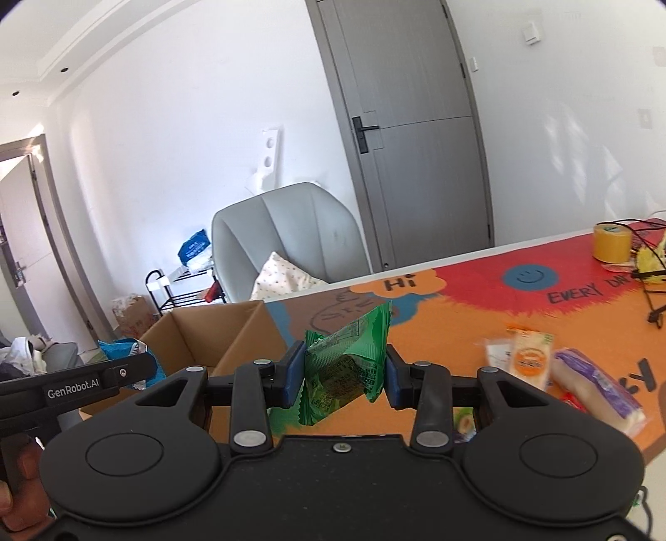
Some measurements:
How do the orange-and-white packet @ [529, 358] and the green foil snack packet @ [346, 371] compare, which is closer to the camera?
the green foil snack packet
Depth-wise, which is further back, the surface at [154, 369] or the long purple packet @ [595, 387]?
the long purple packet @ [595, 387]
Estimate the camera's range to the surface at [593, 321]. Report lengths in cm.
approximately 29.2 cm
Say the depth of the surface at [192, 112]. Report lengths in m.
approximately 1.691 m
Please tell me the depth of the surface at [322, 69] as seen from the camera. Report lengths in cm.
approximately 157.7 cm
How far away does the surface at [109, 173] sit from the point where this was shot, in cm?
approximately 184.8 cm
